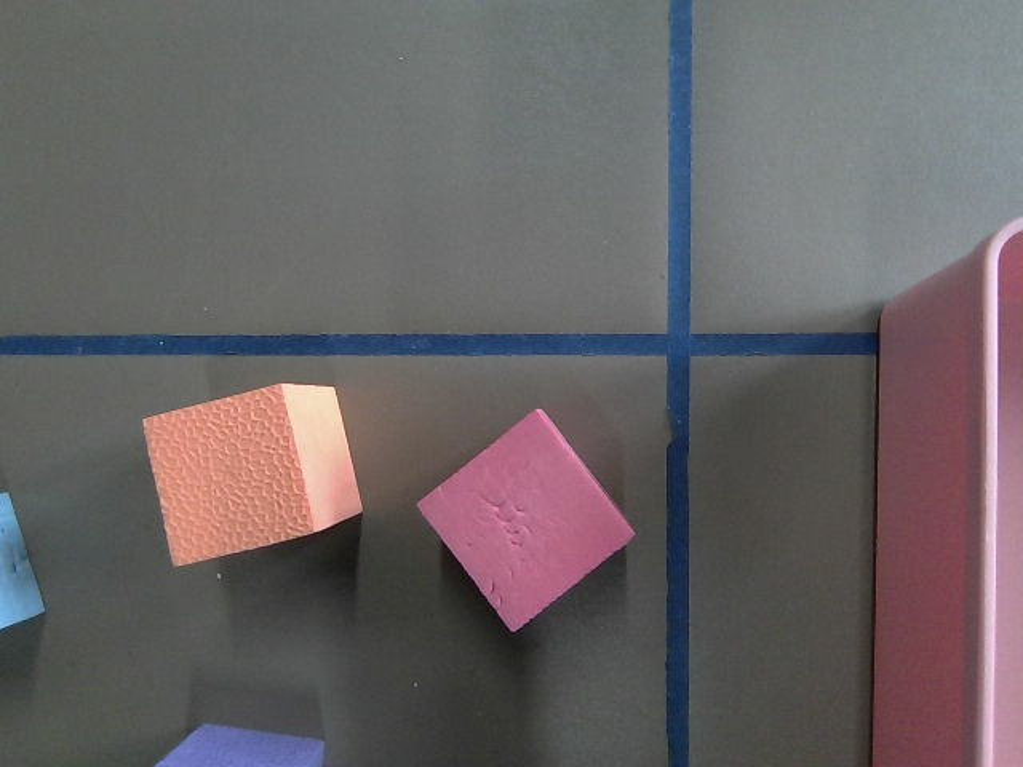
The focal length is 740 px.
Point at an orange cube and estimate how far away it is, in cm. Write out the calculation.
Pixel: (253, 470)
Endpoints: (159, 491), (347, 447)
Size in the image = sqrt((347 - 159)^2 + (491 - 447)^2) = 193 px
Physical size ≈ 8.0 cm
Distance = focal length * physical size / size in the image = 740 * 8.0 / 193 = 30.7 cm
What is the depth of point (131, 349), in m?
0.357
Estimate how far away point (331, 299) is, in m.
0.350
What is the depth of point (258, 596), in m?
0.349
